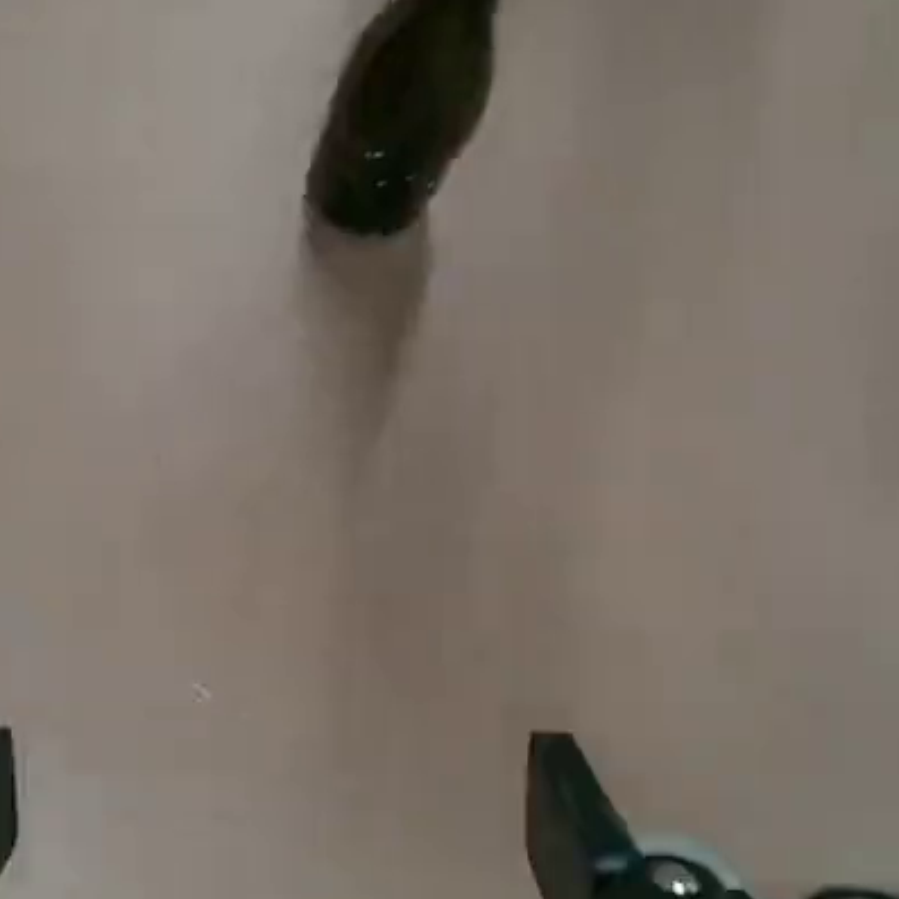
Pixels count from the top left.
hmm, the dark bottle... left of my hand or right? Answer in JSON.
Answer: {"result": "right"}
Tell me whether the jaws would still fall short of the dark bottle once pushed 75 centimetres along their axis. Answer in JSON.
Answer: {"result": false}
